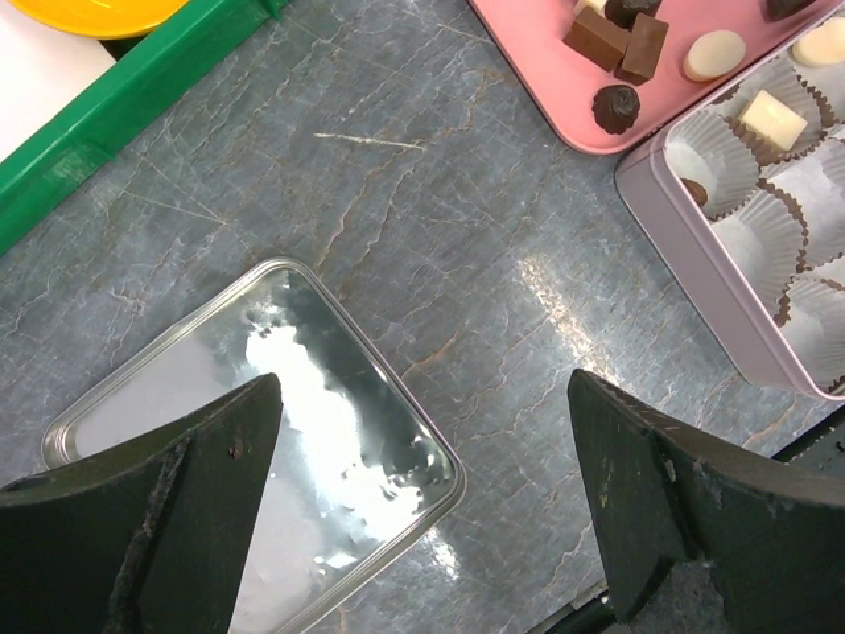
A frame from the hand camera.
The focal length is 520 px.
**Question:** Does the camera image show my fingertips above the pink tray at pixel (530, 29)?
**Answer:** No.

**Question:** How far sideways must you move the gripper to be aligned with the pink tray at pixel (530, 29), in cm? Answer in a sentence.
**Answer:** Lining my fingers up with the pink tray at pixel (530, 29) takes a sideways move of 6.4 cm to the right.

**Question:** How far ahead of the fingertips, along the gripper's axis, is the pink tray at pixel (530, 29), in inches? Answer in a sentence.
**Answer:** Along the gripper's pointing direction, the pink tray at pixel (530, 29) lies ahead of the fingertips by 10.3 in.

